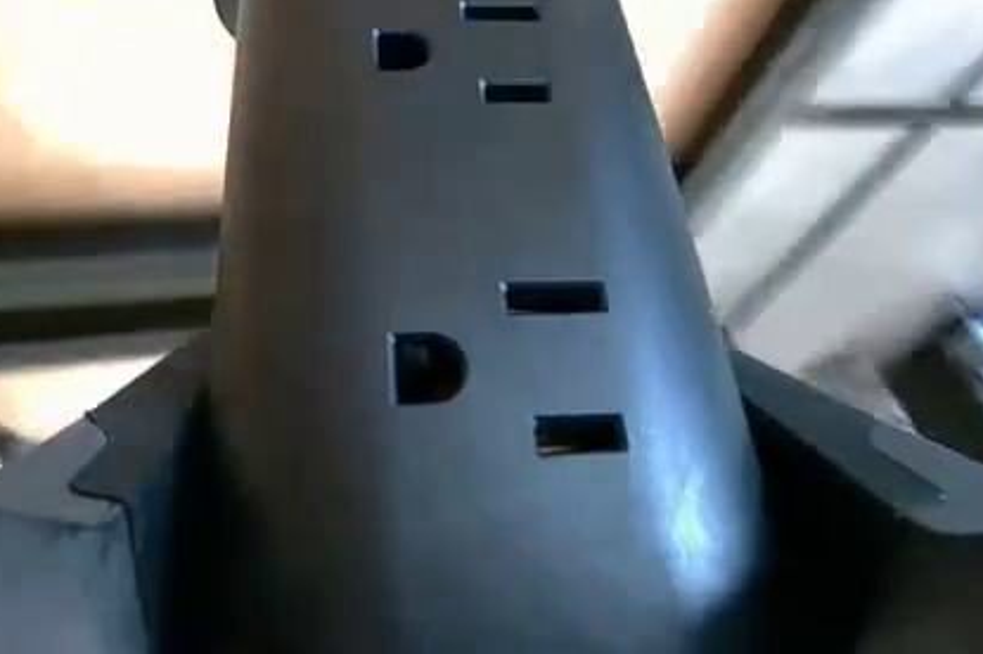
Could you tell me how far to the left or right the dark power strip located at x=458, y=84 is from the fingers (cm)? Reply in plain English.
The side offset from the fingertips to the dark power strip works out to 0.4 cm left.
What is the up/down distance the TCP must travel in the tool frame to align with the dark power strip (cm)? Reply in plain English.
In the wrist view, the vertical jog that puts the tool tip in line with the dark power strip is 4.1 cm up.
